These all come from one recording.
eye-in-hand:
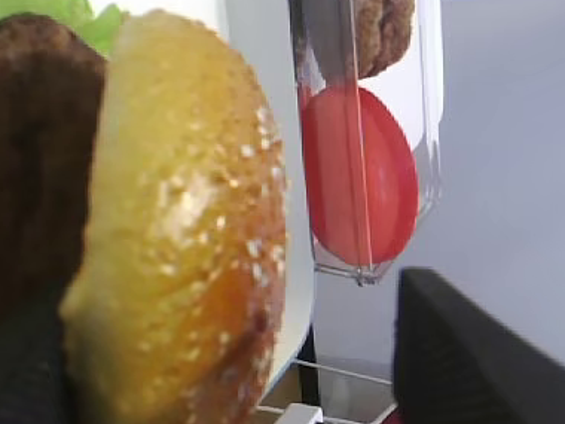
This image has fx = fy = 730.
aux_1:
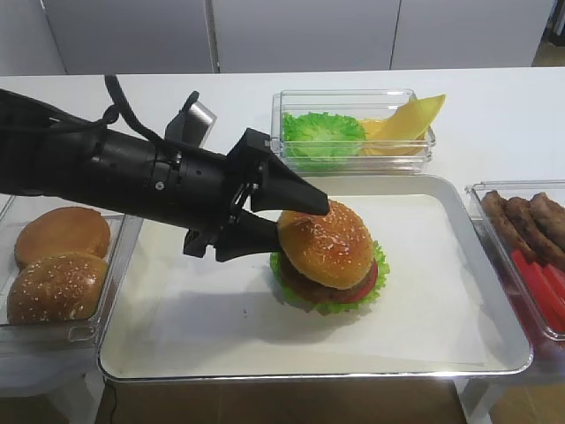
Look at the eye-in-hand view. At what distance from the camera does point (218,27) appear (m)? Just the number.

0.285

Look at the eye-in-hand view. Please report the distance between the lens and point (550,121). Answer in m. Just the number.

1.586

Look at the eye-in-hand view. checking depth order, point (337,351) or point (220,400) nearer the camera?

point (220,400)

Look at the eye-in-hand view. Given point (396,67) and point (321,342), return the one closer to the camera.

point (396,67)

